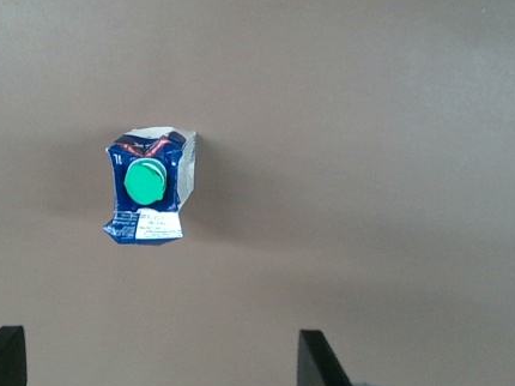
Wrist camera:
TCP vertical move in camera frame for the green cap at pixel (144, 179):
up
the green cap at pixel (144, 179) left-right offset from the gripper axis (inches; use signs: + is left):
1.0
forward reach from the fingertips to the green cap at pixel (144, 179) (inches):
7.4
